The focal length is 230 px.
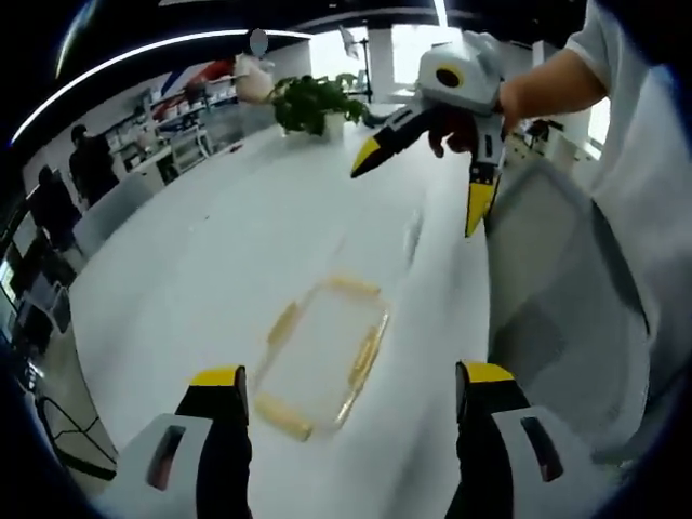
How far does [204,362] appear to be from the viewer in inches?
9.03

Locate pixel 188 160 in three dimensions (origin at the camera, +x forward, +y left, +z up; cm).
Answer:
(210.3, 201.3, 123.0)

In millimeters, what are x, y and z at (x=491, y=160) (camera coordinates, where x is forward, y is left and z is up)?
(173, -132, 94)

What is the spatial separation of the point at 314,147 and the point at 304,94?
8.26 inches

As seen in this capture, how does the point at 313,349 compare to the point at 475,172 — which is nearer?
the point at 475,172

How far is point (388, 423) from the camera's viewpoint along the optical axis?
7.18 inches

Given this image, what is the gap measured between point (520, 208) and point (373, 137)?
287 mm

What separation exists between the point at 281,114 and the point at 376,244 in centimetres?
64.5

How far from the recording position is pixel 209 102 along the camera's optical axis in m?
2.859

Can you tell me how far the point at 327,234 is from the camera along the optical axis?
38.9 cm

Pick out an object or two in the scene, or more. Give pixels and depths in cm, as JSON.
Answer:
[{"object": "table", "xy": [216, 249], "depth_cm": 38.6}, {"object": "yellow latch", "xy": [366, 355], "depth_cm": 21.0}]

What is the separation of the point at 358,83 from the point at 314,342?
242.5 centimetres

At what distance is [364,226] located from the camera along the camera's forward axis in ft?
1.305

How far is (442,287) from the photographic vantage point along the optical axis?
0.968 feet

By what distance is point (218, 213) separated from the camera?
0.485 metres

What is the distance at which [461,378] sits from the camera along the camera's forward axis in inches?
3.66

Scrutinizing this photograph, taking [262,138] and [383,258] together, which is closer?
[383,258]

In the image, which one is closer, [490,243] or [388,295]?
[388,295]
